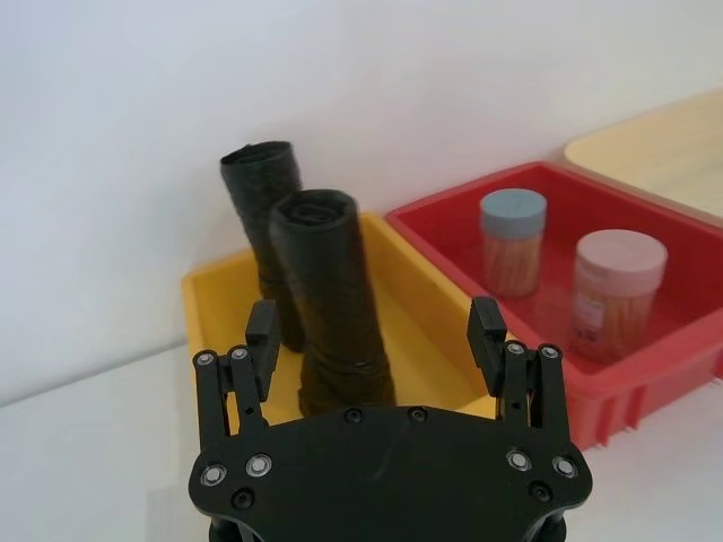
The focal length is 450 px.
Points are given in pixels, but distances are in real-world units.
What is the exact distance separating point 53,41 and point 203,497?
324 mm

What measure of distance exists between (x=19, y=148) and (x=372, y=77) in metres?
0.271

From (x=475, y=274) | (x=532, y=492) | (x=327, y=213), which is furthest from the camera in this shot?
(x=475, y=274)

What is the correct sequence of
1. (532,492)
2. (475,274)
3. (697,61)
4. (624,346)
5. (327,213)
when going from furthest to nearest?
1. (697,61)
2. (475,274)
3. (624,346)
4. (327,213)
5. (532,492)

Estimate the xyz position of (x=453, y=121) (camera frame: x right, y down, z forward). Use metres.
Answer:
(0.087, -0.141, 0.413)

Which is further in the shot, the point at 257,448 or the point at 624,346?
the point at 624,346

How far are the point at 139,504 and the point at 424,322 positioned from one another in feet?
0.811

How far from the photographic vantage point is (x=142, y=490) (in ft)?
1.014

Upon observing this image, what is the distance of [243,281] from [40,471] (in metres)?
0.209

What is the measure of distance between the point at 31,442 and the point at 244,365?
1.060 ft

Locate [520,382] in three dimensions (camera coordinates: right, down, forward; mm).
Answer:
(52, 36, 143)

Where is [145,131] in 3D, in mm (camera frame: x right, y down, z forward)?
(-166, -109, 341)

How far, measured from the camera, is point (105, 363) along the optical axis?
1.389 feet

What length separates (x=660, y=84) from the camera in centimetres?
48.7

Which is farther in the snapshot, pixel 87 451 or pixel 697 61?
pixel 697 61

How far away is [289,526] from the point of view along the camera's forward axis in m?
0.093

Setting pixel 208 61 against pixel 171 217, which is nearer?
pixel 208 61

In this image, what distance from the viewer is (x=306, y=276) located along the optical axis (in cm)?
22.5

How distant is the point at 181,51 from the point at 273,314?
0.253 meters

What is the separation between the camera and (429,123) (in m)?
0.407

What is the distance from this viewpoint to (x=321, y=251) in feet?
0.705

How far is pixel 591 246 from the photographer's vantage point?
30.3 cm

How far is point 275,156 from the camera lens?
0.287 metres
